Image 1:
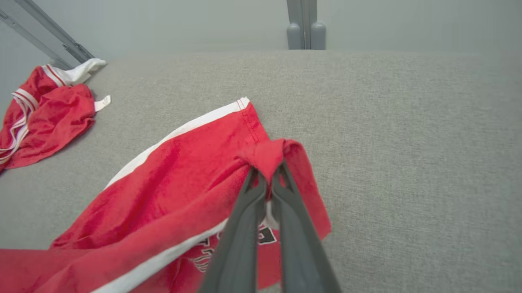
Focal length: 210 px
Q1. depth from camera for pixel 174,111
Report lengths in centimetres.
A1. 31.0 cm

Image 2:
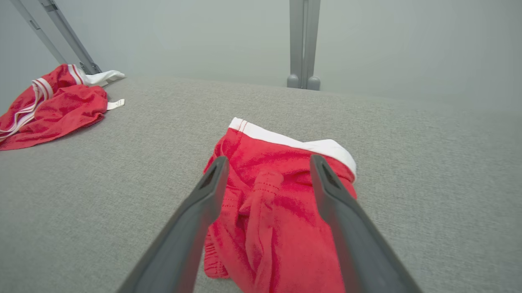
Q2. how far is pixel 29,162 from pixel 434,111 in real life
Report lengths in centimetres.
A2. 66.2 cm

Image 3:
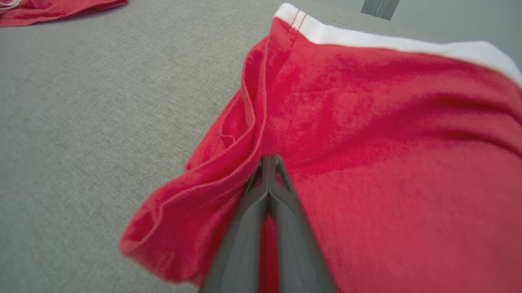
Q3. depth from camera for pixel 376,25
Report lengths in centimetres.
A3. 23.6 cm

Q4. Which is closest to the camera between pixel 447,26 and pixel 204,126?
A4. Pixel 204,126

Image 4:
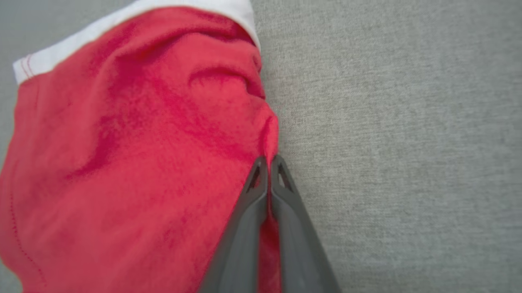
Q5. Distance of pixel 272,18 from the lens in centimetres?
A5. 14.3 cm

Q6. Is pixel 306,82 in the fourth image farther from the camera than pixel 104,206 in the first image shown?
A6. No

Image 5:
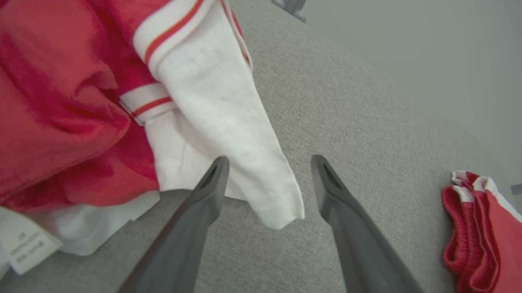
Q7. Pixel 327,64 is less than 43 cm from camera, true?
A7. Yes

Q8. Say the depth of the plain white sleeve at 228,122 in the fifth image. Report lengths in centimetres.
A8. 10.3 cm

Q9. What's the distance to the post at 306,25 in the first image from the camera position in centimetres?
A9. 55.9 cm

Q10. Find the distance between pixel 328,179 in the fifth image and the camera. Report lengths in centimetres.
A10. 9.1 cm

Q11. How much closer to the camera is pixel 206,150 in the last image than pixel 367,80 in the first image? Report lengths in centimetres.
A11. 15.1 cm

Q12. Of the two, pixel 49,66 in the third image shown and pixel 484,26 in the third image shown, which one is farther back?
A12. Pixel 484,26 in the third image shown

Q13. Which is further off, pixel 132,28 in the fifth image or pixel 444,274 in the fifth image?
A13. Pixel 444,274 in the fifth image

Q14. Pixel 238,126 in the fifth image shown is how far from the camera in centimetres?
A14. 10.5 cm

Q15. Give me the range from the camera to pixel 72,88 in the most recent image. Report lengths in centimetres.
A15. 7.3 cm

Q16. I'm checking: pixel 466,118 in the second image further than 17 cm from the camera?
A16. Yes

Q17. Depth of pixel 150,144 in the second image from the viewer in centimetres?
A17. 30.5 cm

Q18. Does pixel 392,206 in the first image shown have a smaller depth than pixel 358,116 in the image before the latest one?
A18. No

